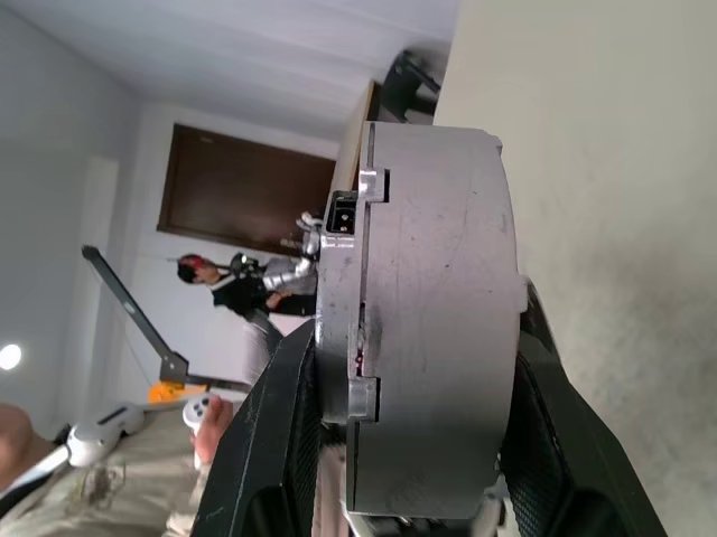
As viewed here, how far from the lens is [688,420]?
19.3 centimetres

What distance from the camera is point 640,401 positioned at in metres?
0.218

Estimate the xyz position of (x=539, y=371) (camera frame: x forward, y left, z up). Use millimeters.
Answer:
(76, -32, -18)

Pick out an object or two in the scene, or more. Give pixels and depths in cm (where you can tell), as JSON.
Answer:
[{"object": "lid", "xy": [335, 301], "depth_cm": 7.8}, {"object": "person", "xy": [252, 284]}, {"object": "motor housing", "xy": [431, 326], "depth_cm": 7.2}]

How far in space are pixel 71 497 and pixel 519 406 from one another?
98.2cm

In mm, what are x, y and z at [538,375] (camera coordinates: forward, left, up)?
(75, -32, -19)

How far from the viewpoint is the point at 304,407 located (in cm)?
7.1

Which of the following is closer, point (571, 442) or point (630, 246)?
point (571, 442)

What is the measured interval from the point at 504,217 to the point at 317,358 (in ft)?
0.136

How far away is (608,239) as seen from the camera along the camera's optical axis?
10.27 inches

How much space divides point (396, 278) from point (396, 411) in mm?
22

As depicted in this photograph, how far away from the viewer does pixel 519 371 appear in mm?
77

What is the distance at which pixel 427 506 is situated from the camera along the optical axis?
8.1 cm

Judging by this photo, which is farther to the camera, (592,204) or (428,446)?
(592,204)

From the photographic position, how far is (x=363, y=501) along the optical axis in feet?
0.263

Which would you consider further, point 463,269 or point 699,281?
point 699,281

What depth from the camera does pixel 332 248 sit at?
3.14 inches
